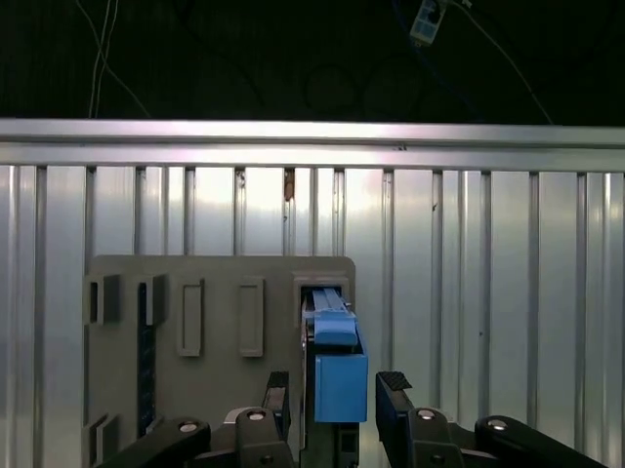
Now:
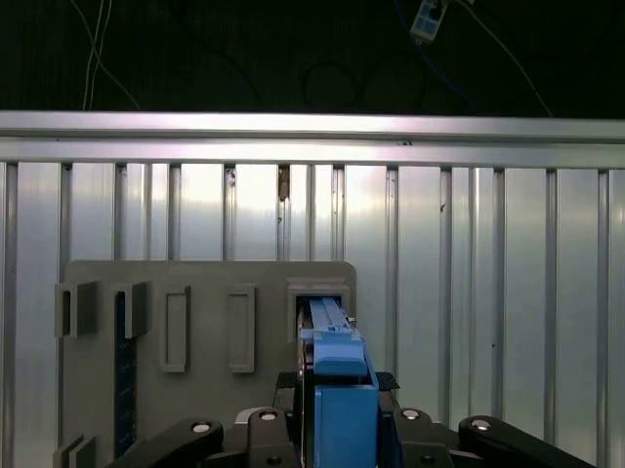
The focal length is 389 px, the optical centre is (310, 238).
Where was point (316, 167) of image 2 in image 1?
[319, 170]
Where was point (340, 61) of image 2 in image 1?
[341, 64]
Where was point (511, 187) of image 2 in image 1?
[497, 189]
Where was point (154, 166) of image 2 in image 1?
[171, 169]
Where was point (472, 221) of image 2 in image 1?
[461, 220]
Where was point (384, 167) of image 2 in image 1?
[381, 170]
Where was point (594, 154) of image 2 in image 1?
[574, 158]
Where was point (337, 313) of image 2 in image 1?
[336, 299]
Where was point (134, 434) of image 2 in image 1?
[153, 412]
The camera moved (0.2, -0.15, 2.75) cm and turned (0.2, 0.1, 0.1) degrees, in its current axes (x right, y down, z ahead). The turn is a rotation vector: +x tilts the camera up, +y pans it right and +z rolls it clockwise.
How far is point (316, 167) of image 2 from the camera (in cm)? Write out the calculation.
In image 1: (319, 170)
Lens distortion: small
Without the rotation = (319, 170) rotated by (-0.2, -0.1, -0.1) degrees = (318, 171)
Disparity in y = 171 − 167 = 4 px, too small to triangulate
Depth by eye ≈ 28.6 cm
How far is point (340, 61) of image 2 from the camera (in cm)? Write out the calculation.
In image 1: (341, 64)
Lens distortion: small
Without the rotation = (341, 64) rotated by (-0.2, -0.1, -0.1) degrees = (340, 66)
Disparity in y = 66 − 61 = 5 px, too small to triangulate
Depth by eye ≈ 110.9 cm
